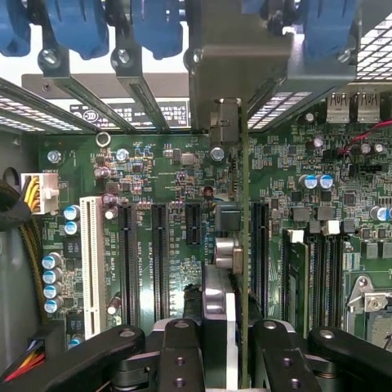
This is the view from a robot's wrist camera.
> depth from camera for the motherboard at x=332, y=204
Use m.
0.200 metres.
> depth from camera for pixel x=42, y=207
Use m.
0.176 metres.
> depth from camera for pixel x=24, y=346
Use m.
0.188 metres.
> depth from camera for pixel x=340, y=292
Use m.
0.202 metres.
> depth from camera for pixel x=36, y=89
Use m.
0.107 metres.
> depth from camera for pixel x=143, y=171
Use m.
0.198 metres.
